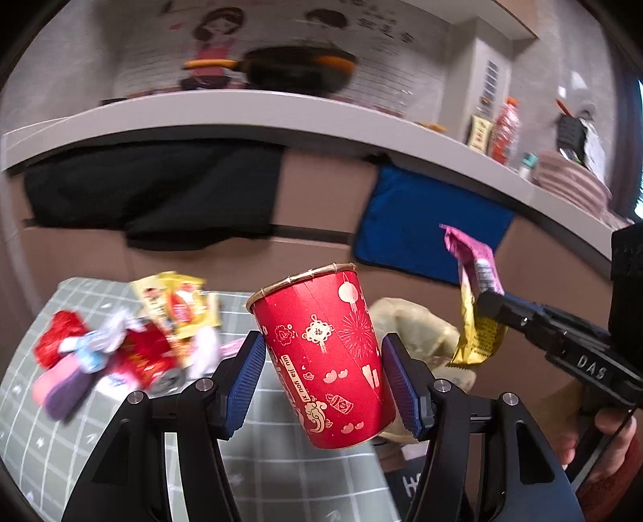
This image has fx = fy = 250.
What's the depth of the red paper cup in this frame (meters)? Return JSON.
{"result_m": 0.095}
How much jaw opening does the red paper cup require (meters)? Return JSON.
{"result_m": 0.048}
